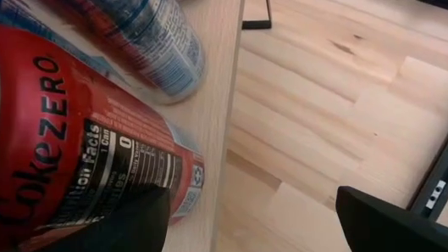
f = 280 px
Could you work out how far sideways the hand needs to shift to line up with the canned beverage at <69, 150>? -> left by 5.2 centimetres
